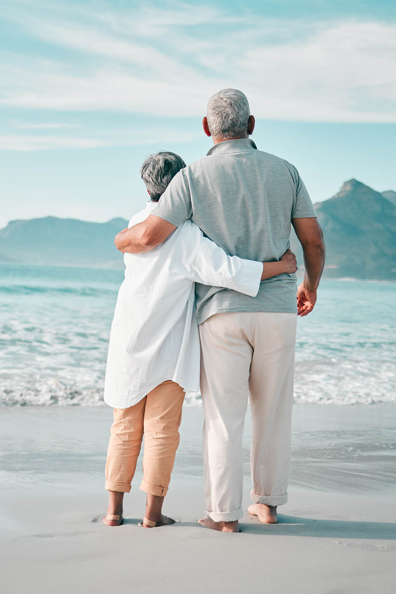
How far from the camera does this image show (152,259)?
2258mm

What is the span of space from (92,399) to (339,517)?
3.47 meters

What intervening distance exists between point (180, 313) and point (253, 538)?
890 mm

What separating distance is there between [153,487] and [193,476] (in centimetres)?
98

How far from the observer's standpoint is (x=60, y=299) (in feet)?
80.1

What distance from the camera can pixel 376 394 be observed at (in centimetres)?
630

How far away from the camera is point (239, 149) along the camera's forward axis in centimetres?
233

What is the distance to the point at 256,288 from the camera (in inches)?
86.7

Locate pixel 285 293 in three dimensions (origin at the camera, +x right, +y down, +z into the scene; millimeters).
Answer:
(344, -15, 2303)

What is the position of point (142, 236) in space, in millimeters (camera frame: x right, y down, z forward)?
(-209, -227, 2209)

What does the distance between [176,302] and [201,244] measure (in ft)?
0.81

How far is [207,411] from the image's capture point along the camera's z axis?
2.31 m

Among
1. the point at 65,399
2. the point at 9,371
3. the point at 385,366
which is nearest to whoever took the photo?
the point at 65,399

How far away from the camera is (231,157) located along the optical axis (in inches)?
89.8

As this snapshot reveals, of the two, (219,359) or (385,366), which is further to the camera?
(385,366)

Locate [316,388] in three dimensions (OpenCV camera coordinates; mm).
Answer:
(1342, 1034, 6632)

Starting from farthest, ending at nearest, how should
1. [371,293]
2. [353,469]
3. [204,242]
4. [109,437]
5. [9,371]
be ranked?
1. [371,293]
2. [9,371]
3. [109,437]
4. [353,469]
5. [204,242]

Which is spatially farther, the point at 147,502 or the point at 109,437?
the point at 109,437

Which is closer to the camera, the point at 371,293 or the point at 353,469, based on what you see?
the point at 353,469

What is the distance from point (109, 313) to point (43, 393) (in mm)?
13084

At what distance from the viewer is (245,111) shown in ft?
7.70

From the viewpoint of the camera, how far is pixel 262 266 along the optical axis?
7.28ft

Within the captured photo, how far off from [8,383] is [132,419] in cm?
442
